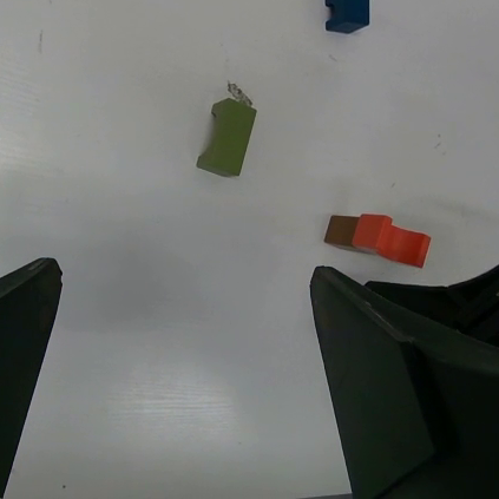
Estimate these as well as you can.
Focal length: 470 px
Question: If the notched blue block @ [347, 0] and the olive green block @ [234, 116] traded places in a tray, with the notched blue block @ [347, 0] moving to where the olive green block @ [234, 116] is, which way in the image would the notched blue block @ [347, 0] move, right or left?
Answer: Left

Question: Which side edge of the frame is the notched blue block @ [347, 0] closest to: right or left?
Answer: Right

Question: If the screen darkens row by row starting at the bottom, which of the olive green block @ [234, 116] or the notched blue block @ [347, 0] goes dark first?
Answer: The olive green block

